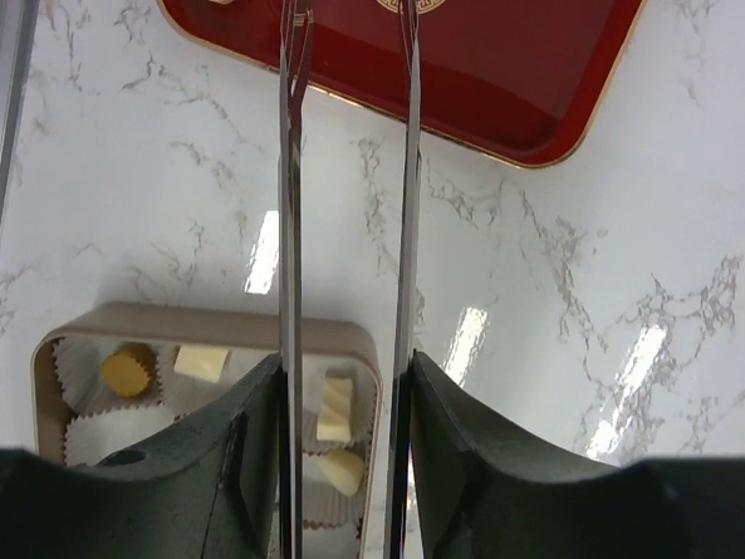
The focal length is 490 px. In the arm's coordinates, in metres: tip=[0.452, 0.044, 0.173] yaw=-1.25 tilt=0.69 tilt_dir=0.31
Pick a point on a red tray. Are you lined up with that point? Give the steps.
Red tray: at (514, 69)
Spot straight below the gripper: (345, 286)
Gap right in the image ~ 0.094 m
Gap up in the image ~ 0.122 m
Image right, in the arm's axes = (cos(yaw), sin(yaw)) = (cos(-1.25), sin(-1.25)) = (0.315, -0.949)
Image up, in the arm's axes = (-sin(yaw), cos(yaw)) = (0.949, 0.315)
Move = gap right * image right + gap up * image up = 0.094 * (0.315, -0.949) + 0.122 * (0.949, 0.315) = (0.145, -0.051) m
Goal = tip + move = (0.452, 0.044) + (0.145, -0.051) = (0.597, -0.007) m
Distance to move = sqrt(0.145**2 + (-0.051)**2) = 0.154 m
Lined up (within 0.02 m)? 0.154 >= 0.02, so no
